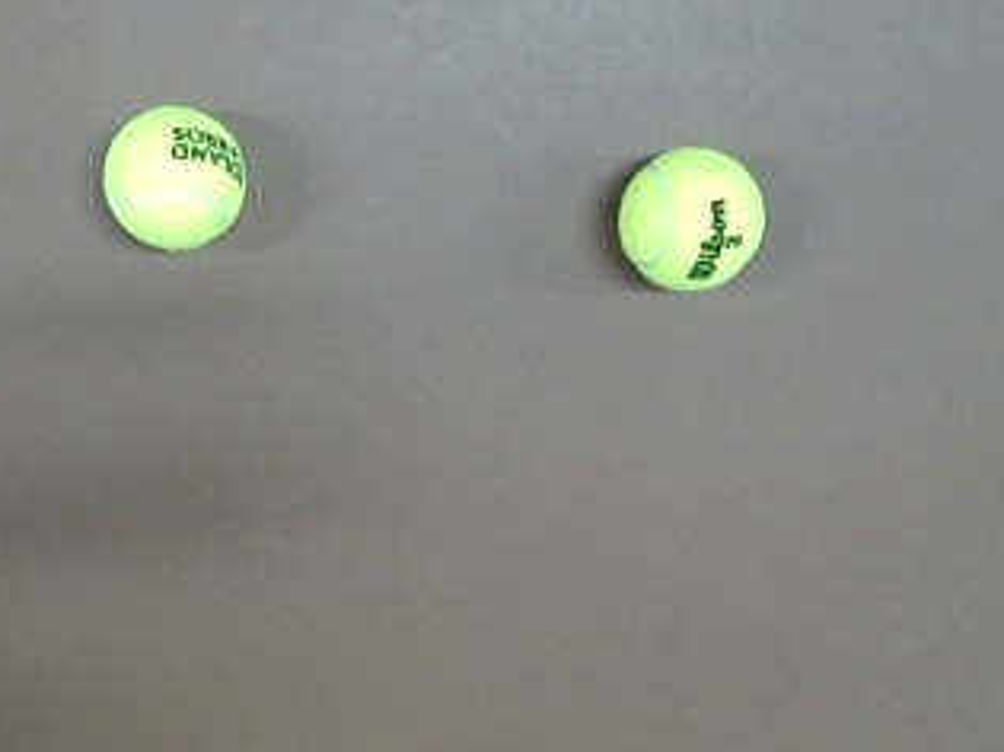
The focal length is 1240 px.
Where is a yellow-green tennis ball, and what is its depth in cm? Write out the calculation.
Position in the image: (693, 215)
Edges: (640, 270), (744, 167)
Size in pixels = sqrt((744 - 640)^2 + (270 - 167)^2) = 146 px
Actual size ≈ 6.8 cm
Depth = focal length * actual size / size in pixels = 1240 * 6.8 / 146 = 57.8 cm
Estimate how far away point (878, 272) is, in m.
0.634
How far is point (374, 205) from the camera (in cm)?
62.4
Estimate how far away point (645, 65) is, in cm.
61.3
